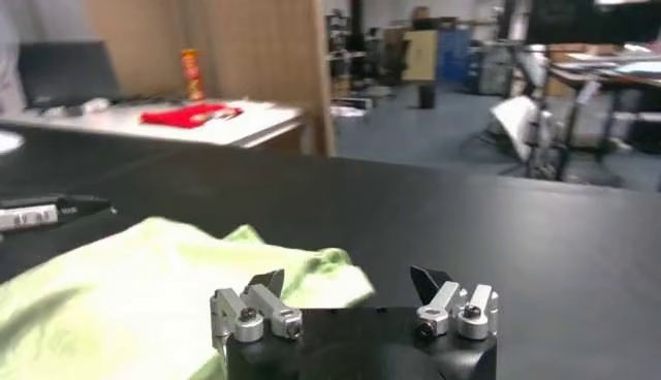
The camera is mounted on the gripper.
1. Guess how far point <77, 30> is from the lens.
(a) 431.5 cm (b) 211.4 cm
b
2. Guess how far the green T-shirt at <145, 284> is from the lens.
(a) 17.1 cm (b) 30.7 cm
b
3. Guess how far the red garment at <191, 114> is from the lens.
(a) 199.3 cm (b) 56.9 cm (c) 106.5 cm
c
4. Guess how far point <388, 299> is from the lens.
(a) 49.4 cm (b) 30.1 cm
b
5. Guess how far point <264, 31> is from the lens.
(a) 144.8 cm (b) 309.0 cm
a
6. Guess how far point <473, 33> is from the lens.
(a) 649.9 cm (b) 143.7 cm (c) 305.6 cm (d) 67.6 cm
a
